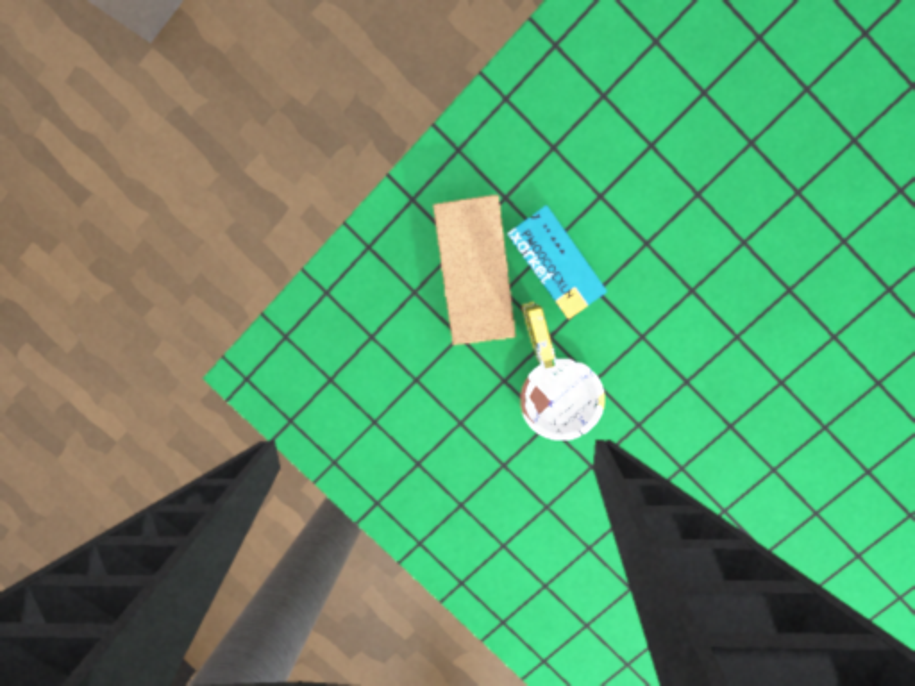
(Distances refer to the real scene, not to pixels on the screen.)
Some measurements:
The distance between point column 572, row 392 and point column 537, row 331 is 0.083m.
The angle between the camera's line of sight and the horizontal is 81 deg.
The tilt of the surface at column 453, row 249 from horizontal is 0 deg.
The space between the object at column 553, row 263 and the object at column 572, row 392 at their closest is 0.030m.
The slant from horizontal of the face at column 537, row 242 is 0 deg.
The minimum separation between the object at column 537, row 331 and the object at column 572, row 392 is 0.005m.
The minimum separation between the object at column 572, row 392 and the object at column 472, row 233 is 0.029m.
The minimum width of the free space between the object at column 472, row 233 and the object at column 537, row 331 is 0.008m.
